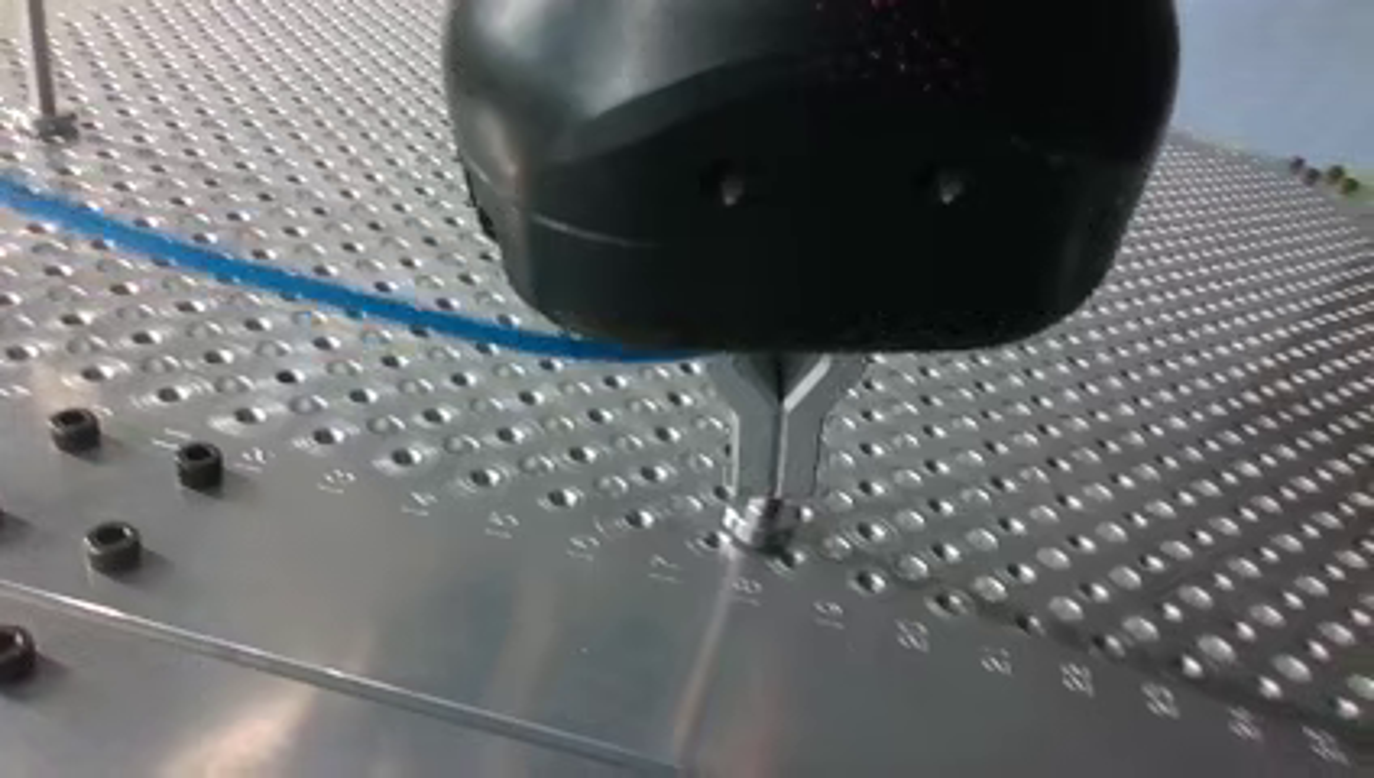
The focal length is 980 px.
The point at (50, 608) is 0.0 cm above the work surface.
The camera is 15.9 cm above the work surface.
